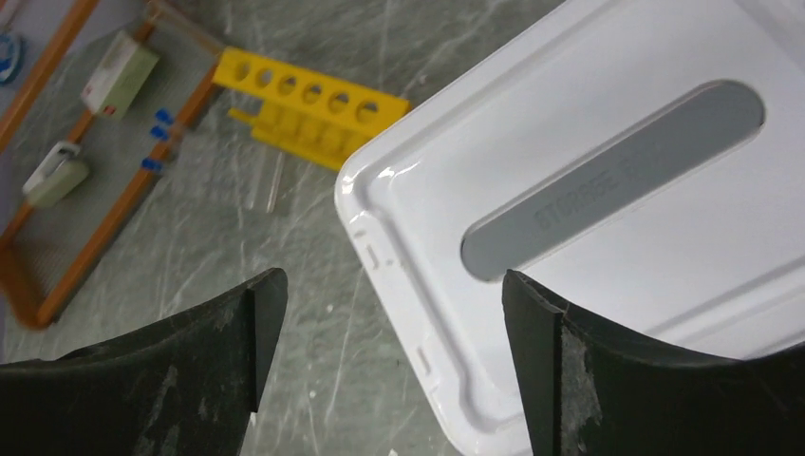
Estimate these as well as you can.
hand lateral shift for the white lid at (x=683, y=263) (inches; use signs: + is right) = 5.4
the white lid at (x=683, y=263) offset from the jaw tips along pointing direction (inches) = 1.3
